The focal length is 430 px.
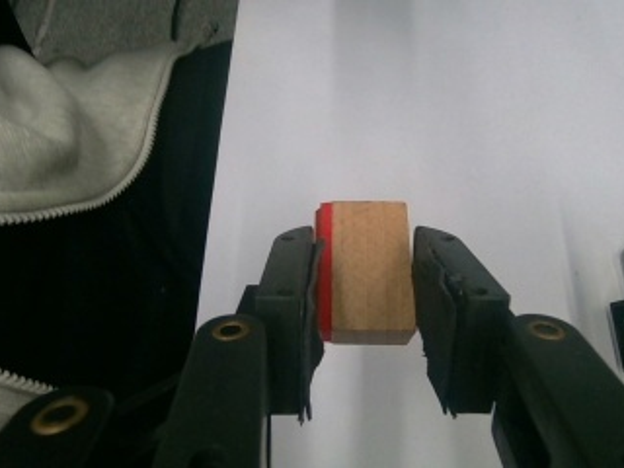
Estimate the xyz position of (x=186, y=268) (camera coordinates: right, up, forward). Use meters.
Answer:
(-0.080, -0.022, 0.273)

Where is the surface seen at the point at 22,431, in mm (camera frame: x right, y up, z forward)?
(-35, -24, 53)

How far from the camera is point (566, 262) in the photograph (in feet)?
0.569

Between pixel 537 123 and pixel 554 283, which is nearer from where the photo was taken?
pixel 554 283

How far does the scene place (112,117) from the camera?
0.279 metres

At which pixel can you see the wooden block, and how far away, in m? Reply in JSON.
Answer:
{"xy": [365, 270], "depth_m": 0.088}

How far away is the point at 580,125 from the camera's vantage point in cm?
19.5

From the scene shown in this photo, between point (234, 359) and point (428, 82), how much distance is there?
18.5 centimetres

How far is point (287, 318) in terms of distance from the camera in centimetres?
7.0

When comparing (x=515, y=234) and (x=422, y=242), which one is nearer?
(x=422, y=242)

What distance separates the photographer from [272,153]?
196 millimetres

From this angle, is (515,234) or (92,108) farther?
(92,108)

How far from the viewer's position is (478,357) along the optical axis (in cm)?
7.0

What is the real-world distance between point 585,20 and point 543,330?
0.224m

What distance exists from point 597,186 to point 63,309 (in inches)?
10.27

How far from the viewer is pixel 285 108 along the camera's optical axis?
0.669 feet

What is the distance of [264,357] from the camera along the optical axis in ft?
0.201

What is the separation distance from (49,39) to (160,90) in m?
1.056
